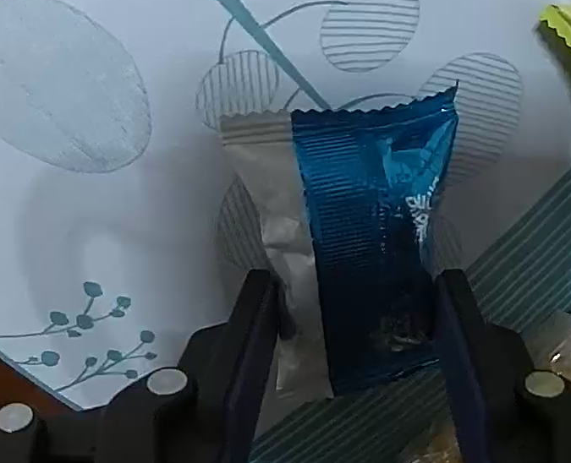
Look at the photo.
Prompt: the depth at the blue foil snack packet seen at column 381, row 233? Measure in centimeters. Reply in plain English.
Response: Its depth is about 10.4 centimeters.

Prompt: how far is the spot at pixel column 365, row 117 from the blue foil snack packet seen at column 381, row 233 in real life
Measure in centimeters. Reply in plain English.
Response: About 2.3 centimeters.

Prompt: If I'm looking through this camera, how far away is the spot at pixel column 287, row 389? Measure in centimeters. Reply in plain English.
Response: The camera is 13.4 centimeters from the spot at pixel column 287, row 389.

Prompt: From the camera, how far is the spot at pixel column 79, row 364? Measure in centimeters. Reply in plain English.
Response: I'd say 13.9 centimeters.

